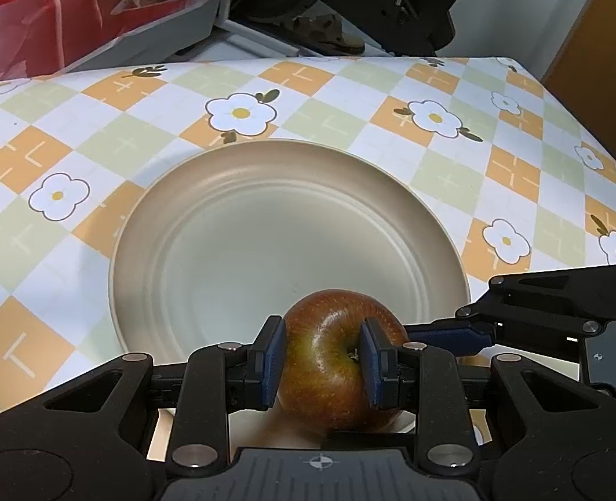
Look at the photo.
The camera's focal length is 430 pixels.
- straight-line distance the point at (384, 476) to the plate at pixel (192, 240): 20.7cm
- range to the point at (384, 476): 5.4cm
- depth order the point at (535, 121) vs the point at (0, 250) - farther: The point at (535, 121)
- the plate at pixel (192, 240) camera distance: 24.3cm
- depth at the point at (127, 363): 9.9cm
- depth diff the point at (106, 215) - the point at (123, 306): 5.4cm
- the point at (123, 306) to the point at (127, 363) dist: 10.8cm
